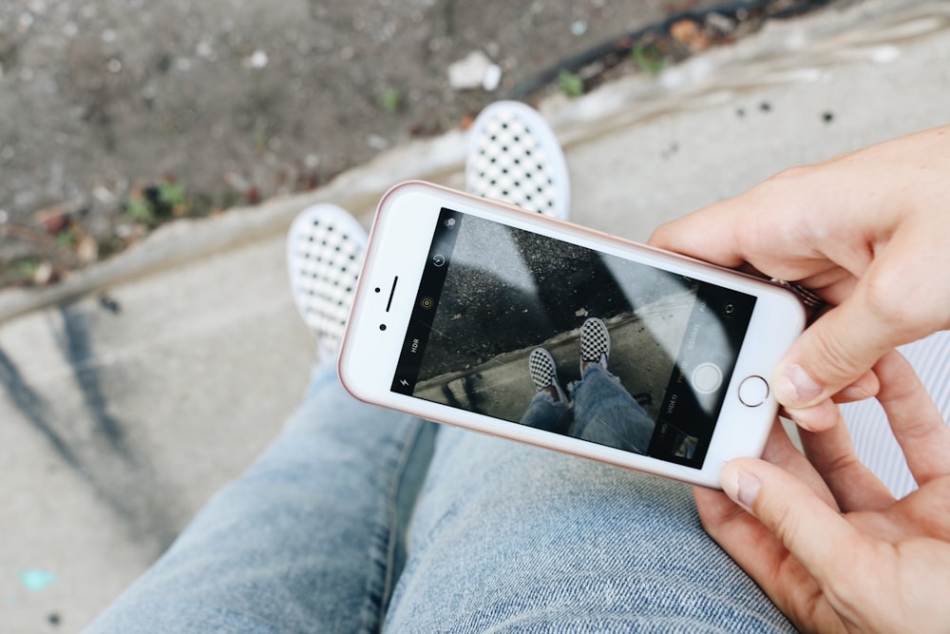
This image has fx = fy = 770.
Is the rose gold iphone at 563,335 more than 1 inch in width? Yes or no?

yes

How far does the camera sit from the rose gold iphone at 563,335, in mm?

243 millimeters

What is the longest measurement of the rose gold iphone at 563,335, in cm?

13.3 centimeters

